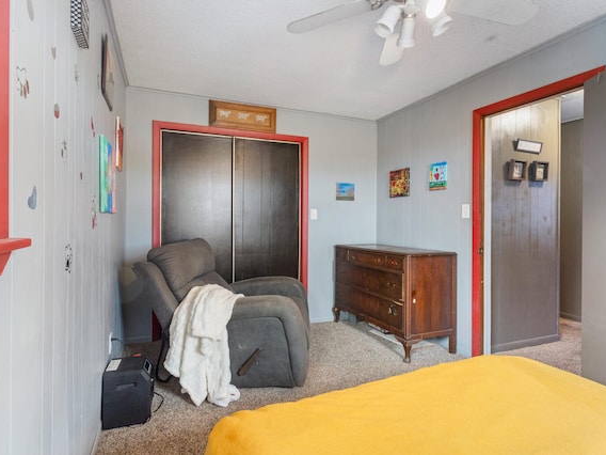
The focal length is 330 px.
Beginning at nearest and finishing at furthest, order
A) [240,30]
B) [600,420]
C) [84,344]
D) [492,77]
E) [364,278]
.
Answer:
[600,420] < [84,344] < [240,30] < [492,77] < [364,278]

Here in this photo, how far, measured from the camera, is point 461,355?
2.89 meters

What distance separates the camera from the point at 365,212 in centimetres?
398

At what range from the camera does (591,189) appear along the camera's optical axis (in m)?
1.93

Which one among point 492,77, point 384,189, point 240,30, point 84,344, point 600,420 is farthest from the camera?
point 384,189

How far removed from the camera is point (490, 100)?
8.84ft

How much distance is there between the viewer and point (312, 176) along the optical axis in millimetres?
3749

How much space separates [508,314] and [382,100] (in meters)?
2.34

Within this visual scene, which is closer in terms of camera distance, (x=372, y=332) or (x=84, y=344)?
(x=84, y=344)

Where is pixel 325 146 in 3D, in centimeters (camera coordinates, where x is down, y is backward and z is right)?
(-94, -381, 26)

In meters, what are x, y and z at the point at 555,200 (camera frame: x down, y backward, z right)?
(-0.26, -3.25, 2.44)

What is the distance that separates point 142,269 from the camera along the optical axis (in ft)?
6.68

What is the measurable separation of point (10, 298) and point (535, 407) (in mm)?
1370

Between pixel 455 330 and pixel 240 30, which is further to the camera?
pixel 455 330

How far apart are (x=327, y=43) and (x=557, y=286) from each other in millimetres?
3084

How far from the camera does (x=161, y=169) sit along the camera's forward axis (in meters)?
3.13

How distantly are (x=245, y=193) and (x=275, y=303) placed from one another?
5.48ft

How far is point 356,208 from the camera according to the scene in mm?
3945

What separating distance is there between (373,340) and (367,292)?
462 mm

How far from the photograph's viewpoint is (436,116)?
317cm

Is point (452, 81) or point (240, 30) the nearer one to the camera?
point (240, 30)

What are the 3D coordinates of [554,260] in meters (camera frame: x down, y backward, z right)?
(0.31, -3.22, 2.41)

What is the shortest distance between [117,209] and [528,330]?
3.68m
